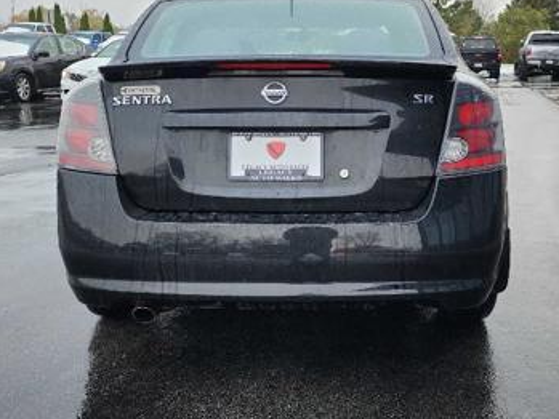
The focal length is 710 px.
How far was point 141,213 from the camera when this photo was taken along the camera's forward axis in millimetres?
2649

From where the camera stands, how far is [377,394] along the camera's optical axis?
2833 mm

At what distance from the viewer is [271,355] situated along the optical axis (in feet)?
10.5

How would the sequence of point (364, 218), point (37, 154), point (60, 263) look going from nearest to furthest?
1. point (364, 218)
2. point (60, 263)
3. point (37, 154)

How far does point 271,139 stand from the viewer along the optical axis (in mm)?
2573

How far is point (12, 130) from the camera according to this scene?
1228 cm

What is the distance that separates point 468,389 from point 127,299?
1.42 m

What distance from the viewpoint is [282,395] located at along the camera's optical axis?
2830 millimetres

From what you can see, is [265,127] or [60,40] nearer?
[265,127]

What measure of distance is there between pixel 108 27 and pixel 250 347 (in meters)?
74.4

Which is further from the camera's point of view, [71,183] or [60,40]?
[60,40]

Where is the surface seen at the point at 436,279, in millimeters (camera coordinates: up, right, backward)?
(-257, 578, -2576)

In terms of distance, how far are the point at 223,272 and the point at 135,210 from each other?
0.41 m

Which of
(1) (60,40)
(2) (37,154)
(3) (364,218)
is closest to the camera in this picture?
(3) (364,218)

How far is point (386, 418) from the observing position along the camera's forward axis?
2647mm

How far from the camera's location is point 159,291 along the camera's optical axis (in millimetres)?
2623

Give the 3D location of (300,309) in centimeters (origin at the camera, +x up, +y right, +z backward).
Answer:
(-38, 8, -265)

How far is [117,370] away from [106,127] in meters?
1.09

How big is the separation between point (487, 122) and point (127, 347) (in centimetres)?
192

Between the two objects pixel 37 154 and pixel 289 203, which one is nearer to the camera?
pixel 289 203

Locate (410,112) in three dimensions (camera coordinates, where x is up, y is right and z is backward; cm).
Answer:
(36, 48, -258)

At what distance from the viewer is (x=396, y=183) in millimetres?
2558

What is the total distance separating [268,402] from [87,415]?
693 mm
